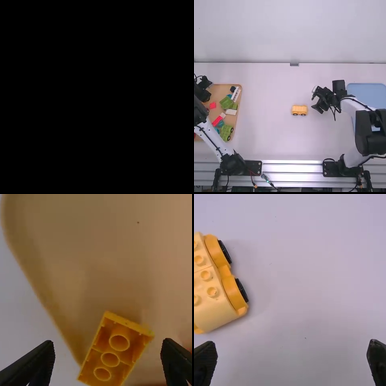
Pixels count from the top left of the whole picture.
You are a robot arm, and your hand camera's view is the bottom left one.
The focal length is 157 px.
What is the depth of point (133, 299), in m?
0.112
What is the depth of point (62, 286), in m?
0.122
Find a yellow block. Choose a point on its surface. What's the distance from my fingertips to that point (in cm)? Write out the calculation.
Where the fingertips would meet: pixel (108, 348), depth ≈ 9.5 cm
Yellow block: pixel (110, 352), depth ≈ 10.3 cm
Ahead = object depth - fingertip depth = 10.3 - 9.5 = 0.8 cm
Right of the fingertips ≈ 0.2 cm
Down from the fingertips ≈ 0.6 cm
Straight-line distance = sqrt(ahead^2 + right^2 + down^2) = sqrt(0.8^2 + 0.2^2 + 0.6^2) = 1.0 cm
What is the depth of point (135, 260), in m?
0.102
